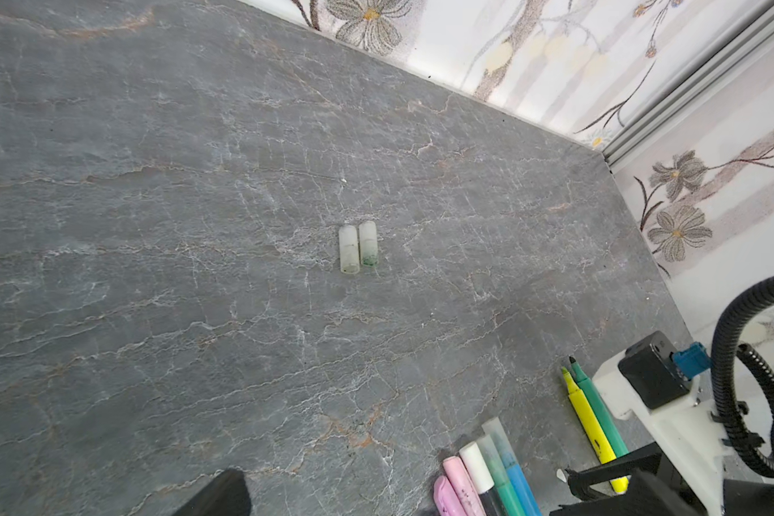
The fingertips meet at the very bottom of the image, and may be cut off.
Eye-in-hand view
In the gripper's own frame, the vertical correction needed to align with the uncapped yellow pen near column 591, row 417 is 8 inches down.
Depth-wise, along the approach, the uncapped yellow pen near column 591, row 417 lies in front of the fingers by 9 inches.
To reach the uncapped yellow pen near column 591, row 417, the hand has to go right.
